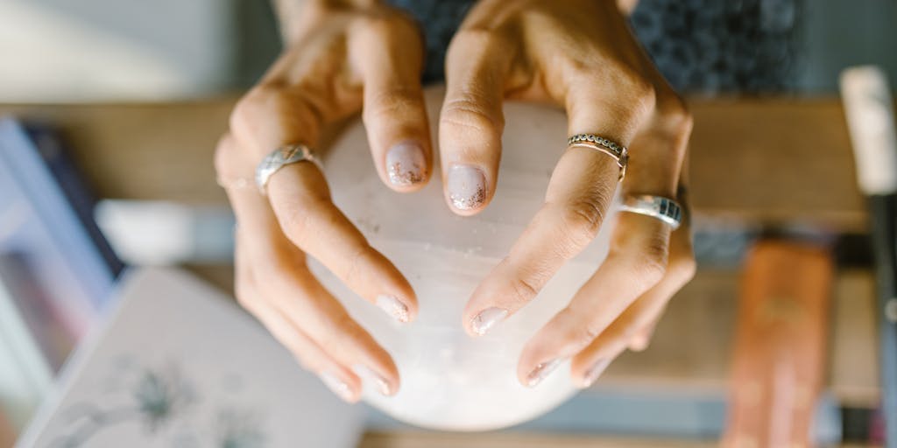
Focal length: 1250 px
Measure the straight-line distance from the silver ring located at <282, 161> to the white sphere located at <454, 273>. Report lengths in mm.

76 mm

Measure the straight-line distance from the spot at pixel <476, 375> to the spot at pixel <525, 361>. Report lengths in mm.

18 mm

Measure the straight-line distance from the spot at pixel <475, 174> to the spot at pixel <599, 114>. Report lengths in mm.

50 mm

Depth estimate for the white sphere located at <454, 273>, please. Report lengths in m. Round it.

0.41 m

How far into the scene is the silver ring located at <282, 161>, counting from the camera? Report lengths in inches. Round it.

17 in

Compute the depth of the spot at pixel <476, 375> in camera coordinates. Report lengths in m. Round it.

0.43 m

